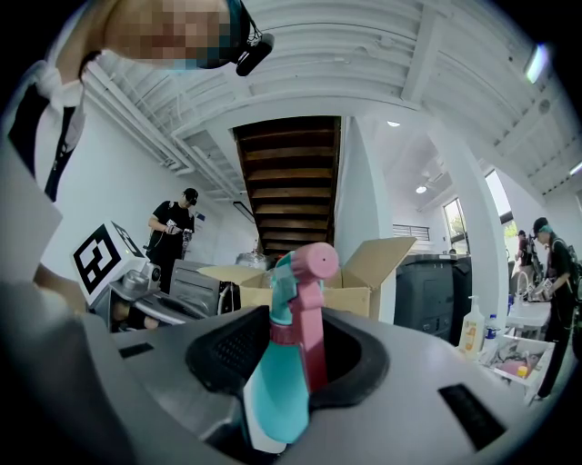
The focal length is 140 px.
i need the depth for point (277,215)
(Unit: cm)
Roughly 220.2 cm from the viewpoint.

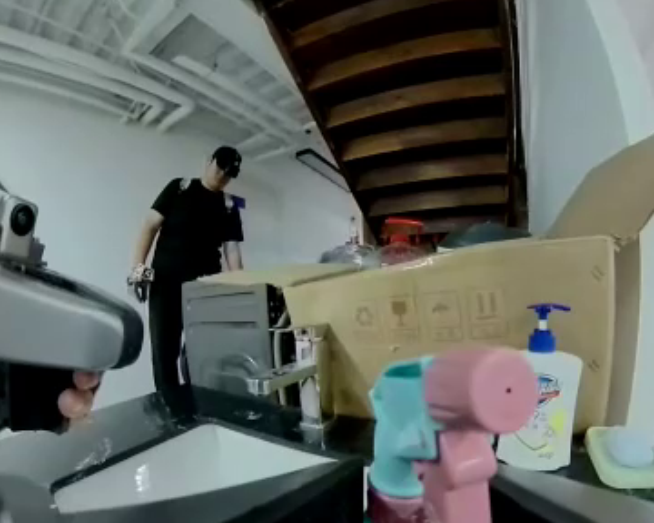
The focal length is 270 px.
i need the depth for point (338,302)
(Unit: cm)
Roughly 43.4 cm from the viewpoint.

